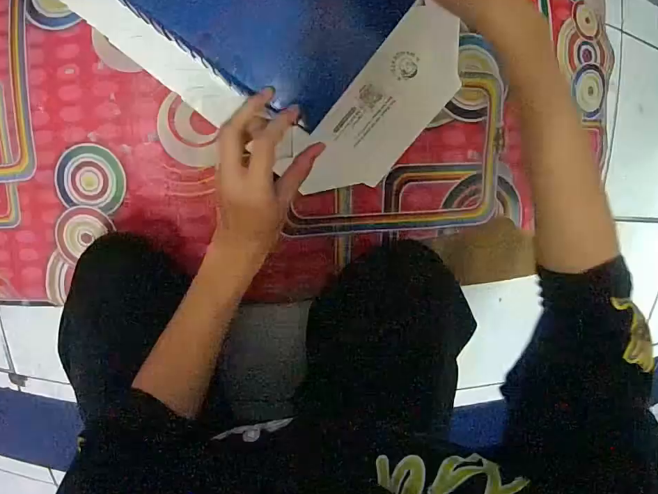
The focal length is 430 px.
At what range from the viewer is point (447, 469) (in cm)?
22.8

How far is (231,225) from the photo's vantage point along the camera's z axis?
13.14 inches

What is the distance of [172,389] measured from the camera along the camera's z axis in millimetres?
350

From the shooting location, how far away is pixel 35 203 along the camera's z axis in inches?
16.75

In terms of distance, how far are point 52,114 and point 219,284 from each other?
0.934 ft

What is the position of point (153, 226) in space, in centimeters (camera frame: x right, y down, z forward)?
(-19.9, -2.1, 46.1)

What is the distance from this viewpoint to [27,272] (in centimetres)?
44.5

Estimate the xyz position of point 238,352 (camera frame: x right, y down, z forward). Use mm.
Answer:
(-105, 128, 497)

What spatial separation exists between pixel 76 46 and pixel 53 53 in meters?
0.030

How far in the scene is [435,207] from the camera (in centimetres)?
52.1

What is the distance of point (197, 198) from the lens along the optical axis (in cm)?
45.8

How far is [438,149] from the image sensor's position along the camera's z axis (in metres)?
0.498

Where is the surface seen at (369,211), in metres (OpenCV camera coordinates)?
(0.048, -0.042, 0.509)

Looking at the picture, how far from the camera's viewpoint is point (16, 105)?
37.5cm
